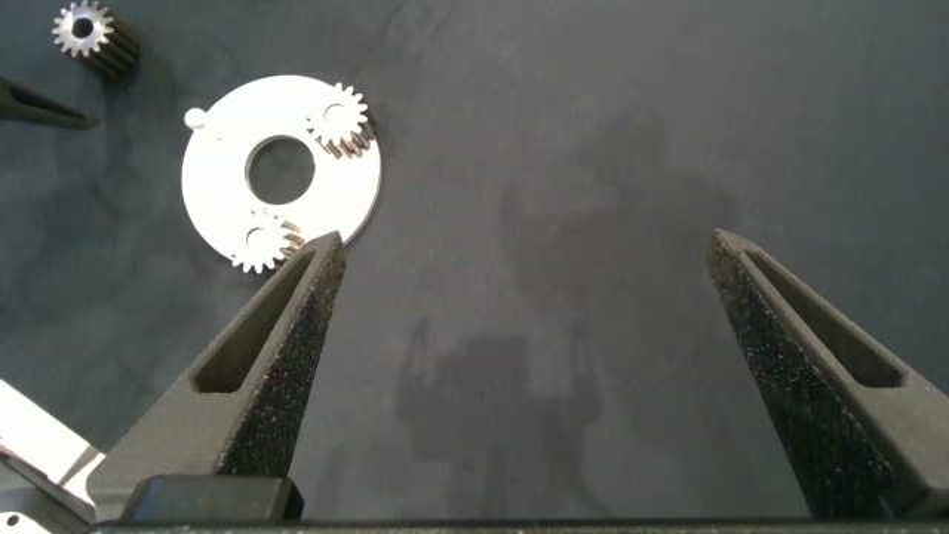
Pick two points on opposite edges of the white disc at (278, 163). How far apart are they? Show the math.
Physical size ~ 13.9 cm
Endpoints: (182, 178), (377, 148)
Size in pixels = sqrt((377 - 182)**2 + (178 - 148)**2) = 197 px
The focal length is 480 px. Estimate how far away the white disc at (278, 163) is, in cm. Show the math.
Distance from the camera = focal length * physical size / size in pixels = 480 * 13.9 / 197 = 33.9 cm
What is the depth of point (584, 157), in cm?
33.4
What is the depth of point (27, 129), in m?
0.351
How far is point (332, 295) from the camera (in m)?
0.117
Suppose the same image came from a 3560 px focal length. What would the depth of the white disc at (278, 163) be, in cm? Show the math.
Distance from the camera = focal length * physical size / size in pixels = 3560 * 13.9 / 197 = 251.2 cm
